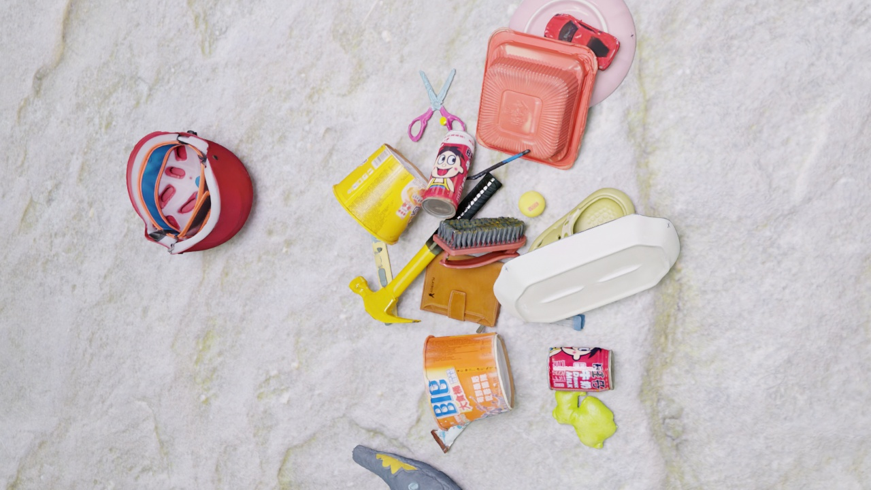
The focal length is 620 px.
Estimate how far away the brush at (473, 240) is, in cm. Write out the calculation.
Edges: (433, 243), (526, 240)
Real span parallel to the image plane ~ 14.1 cm
Span in the image = sqrt((526 - 433)**2 + (243 - 240)**2) = 93 px
Distance from the camera = focal length * real span / span in the image = 620 * 14.1 / 93 = 94.0 cm
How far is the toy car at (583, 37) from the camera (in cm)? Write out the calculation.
Edges: (550, 19), (614, 57)
Real span parallel to the image plane ~ 10.3 cm
Span in the image = sqrt((614 - 550)**2 + (57 - 19)**2) = 74 px
Distance from the camera = focal length * real span / span in the image = 620 * 10.3 / 74 = 86.3 cm
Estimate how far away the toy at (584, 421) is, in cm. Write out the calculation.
Edges: (555, 391), (609, 437)
Real span parallel to the image plane ~ 10.9 cm
Span in the image = sqrt((609 - 555)**2 + (437 - 391)**2) = 71 px
Distance from the camera = focal length * real span / span in the image = 620 * 10.9 / 71 = 95.2 cm
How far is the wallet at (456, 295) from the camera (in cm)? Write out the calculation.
Edges: (422, 293), (500, 305)
Real span parallel to the image plane ~ 12.8 cm
Span in the image = sqrt((500 - 422)**2 + (305 - 293)**2) = 79 px
Distance from the camera = focal length * real span / span in the image = 620 * 12.8 / 79 = 100.5 cm
